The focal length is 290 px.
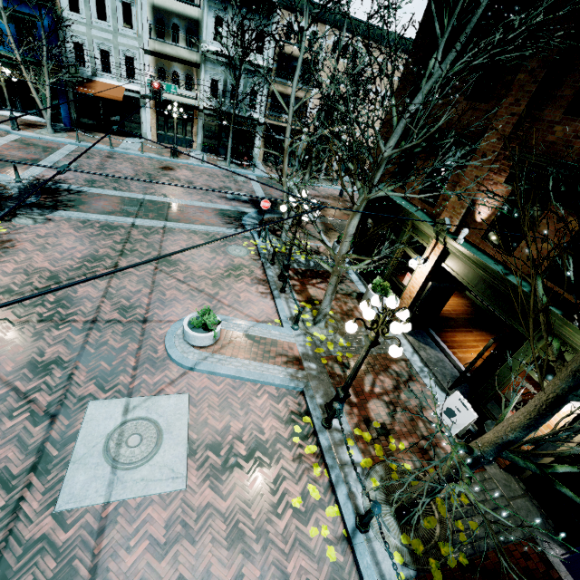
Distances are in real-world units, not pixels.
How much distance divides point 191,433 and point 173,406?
797 millimetres

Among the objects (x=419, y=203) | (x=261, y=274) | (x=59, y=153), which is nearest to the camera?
(x=419, y=203)

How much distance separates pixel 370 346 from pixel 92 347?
6907 mm

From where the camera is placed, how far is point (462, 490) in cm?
391

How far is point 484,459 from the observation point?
4.19 meters

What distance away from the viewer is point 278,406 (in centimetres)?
732

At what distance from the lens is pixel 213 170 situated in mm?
22438

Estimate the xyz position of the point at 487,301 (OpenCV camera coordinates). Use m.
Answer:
(5.32, 0.31, 7.83)

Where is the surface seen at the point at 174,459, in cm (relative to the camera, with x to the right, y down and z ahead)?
(-231, 340, 581)

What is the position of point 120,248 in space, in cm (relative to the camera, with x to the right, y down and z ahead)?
(-658, -161, 1129)

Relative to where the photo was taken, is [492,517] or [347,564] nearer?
[347,564]

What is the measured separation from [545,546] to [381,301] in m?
6.10

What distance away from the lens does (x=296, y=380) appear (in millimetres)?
7914

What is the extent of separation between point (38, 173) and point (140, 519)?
1760cm

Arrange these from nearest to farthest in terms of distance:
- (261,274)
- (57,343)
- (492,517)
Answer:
(492,517)
(57,343)
(261,274)

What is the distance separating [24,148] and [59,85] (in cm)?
742

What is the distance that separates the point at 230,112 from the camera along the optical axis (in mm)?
24562

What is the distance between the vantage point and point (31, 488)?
4.98m

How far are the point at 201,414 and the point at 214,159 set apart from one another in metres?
23.1

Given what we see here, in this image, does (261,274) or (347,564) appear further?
(261,274)

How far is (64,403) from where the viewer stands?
6219 mm

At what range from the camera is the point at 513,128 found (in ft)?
23.2

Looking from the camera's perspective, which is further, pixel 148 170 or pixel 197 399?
pixel 148 170
